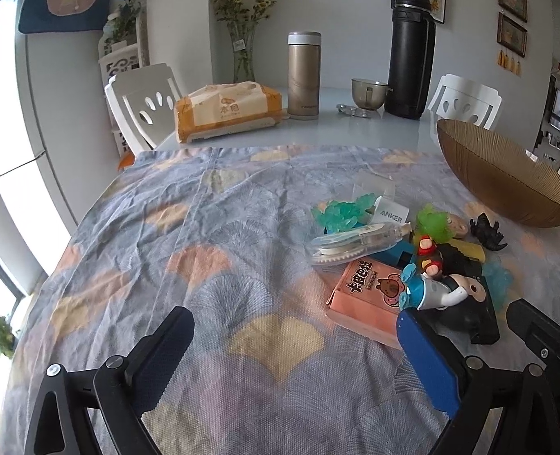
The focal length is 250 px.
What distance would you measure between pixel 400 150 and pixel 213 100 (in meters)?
0.330

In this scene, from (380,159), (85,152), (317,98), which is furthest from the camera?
(85,152)

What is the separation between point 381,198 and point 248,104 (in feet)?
1.039

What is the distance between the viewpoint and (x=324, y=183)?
0.926 ft

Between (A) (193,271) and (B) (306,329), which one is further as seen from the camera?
(A) (193,271)

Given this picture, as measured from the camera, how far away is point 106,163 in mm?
909

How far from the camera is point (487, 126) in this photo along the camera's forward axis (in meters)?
0.548

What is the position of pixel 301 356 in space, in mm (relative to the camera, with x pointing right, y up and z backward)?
(12, -75, -134)

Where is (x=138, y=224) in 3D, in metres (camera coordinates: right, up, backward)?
(-0.146, 0.004, -0.231)

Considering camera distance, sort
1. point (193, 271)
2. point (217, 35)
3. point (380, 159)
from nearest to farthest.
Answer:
point (193, 271) → point (380, 159) → point (217, 35)

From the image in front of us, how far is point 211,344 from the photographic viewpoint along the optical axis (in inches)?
5.45

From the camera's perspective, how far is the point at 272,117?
0.436 m

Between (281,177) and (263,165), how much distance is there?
0.131ft

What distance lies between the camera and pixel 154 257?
0.647 feet

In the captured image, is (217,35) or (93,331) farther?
(217,35)

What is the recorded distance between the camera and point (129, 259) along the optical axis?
0.195 meters

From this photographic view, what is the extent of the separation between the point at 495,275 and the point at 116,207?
1.294 feet

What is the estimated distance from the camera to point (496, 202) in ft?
0.691

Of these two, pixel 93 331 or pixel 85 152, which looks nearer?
pixel 93 331

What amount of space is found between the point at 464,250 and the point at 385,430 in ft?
0.549

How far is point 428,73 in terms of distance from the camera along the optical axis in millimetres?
468

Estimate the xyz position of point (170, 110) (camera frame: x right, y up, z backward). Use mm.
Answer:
(-348, 370, -684)
